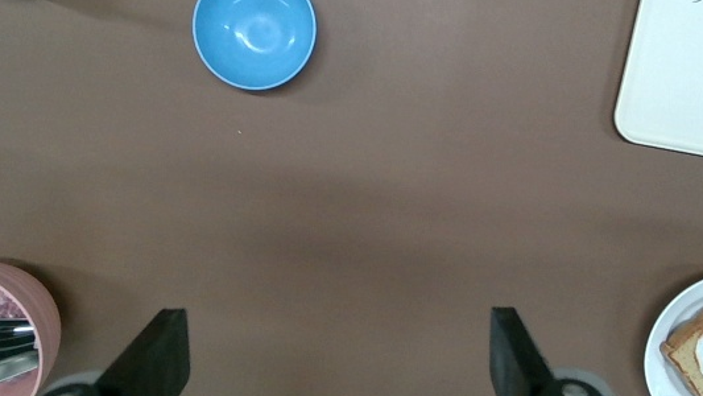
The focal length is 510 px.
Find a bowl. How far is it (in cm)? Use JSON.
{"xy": [253, 12], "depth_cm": 58.4}
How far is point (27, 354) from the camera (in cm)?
60.1
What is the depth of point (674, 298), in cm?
61.8
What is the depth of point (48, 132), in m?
0.61
